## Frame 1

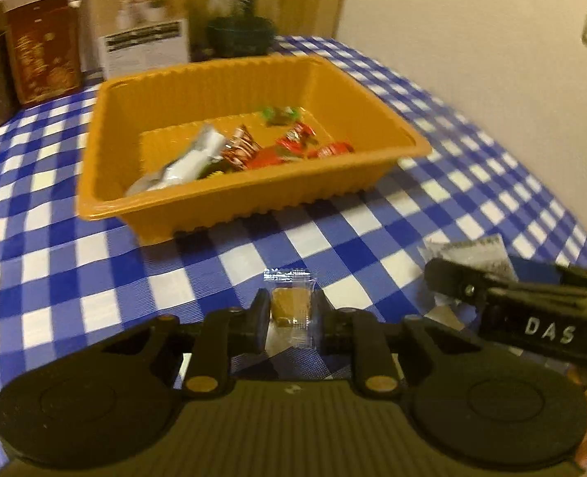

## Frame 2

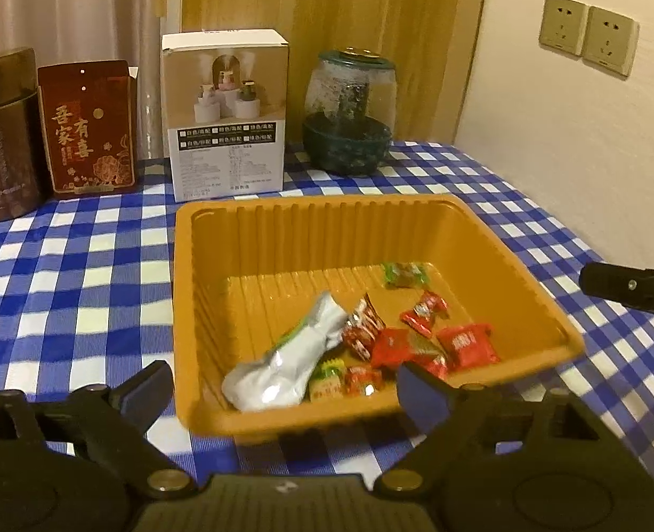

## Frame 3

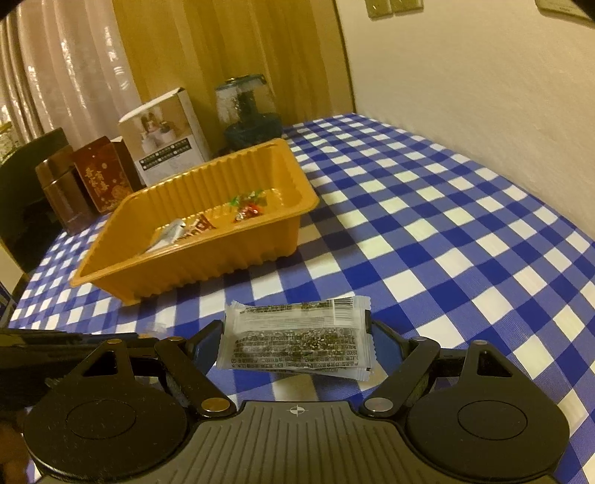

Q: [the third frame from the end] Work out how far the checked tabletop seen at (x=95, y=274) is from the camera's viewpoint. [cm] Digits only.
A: 19.2
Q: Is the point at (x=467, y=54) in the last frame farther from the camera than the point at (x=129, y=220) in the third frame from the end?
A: yes
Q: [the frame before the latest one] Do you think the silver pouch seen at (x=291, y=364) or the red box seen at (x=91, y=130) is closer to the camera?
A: silver pouch
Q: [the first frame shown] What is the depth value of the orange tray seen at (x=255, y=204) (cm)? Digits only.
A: 23.0
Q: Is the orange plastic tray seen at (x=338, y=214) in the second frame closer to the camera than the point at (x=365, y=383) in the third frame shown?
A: no
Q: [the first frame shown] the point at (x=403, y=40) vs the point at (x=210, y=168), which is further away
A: point at (x=403, y=40)
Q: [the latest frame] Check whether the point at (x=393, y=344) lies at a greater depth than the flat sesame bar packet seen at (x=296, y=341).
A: no
